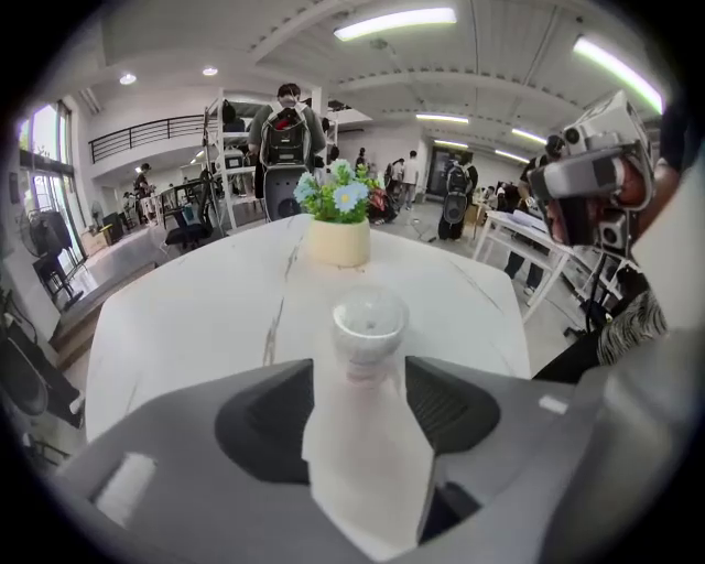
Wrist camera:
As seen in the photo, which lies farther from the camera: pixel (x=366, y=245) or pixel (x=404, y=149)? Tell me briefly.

Pixel (x=404, y=149) sits farther back.

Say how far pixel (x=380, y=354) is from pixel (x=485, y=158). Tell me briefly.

284.0 in

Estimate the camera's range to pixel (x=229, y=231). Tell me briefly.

About 82.9 in from the camera.

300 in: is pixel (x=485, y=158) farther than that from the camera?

Nope.

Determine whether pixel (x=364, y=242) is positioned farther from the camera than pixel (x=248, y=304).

Yep.

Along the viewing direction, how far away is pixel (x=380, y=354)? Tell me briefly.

I'd say 4.3 in.

